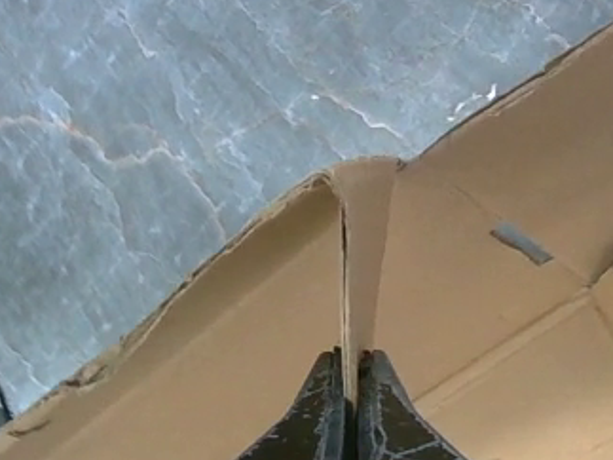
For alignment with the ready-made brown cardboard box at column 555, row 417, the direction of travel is right.
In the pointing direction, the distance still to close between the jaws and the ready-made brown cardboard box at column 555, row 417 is 7 cm.
